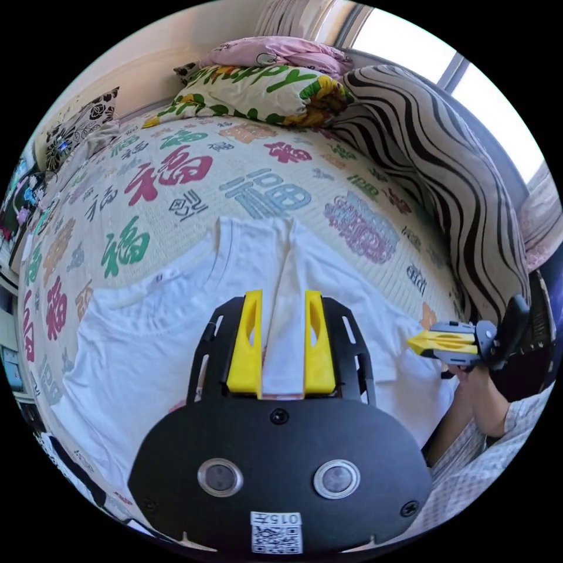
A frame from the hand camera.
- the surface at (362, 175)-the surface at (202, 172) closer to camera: the surface at (202, 172)
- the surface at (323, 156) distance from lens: 17 inches
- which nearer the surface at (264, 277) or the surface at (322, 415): the surface at (322, 415)
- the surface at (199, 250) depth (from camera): 9 inches
